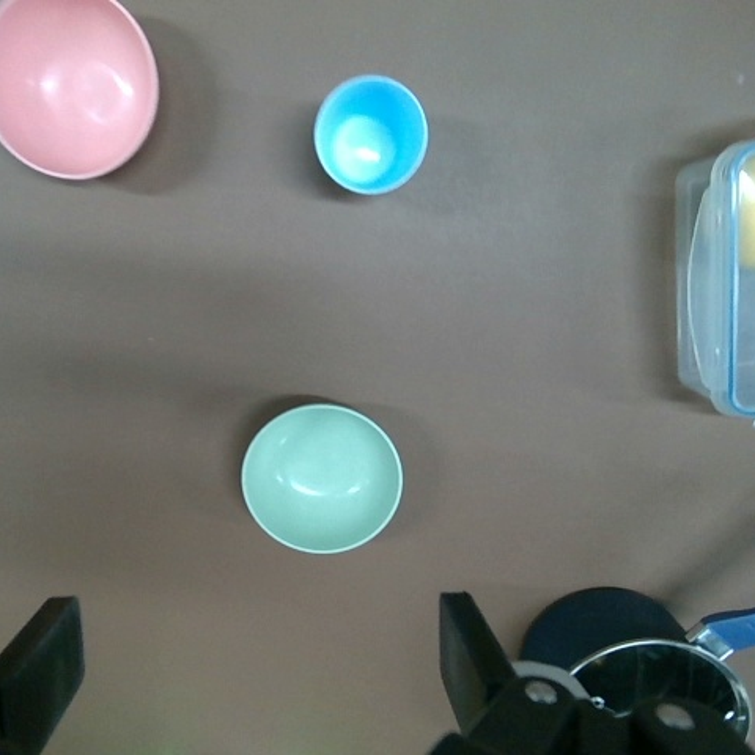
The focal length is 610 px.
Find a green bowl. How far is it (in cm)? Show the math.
Pixel: (321, 467)
Edge pixels: (243, 478), (401, 478)
Apparent size = 401 - 243 = 158 px
Actual size ≈ 13.6 cm
Depth = focal length · actual size / apparent size = 610 · 13.6 / 158 = 52.5 cm
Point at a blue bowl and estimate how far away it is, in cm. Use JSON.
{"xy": [370, 132], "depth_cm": 48.1}
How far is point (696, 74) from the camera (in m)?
0.47
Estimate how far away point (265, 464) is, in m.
0.54
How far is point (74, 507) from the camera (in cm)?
58.5
